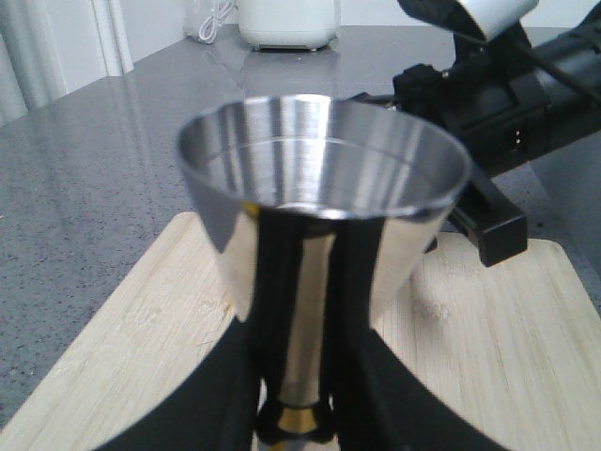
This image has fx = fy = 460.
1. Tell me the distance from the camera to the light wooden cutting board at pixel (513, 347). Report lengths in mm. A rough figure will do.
237 millimetres
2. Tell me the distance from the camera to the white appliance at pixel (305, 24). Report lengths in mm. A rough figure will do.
923 millimetres
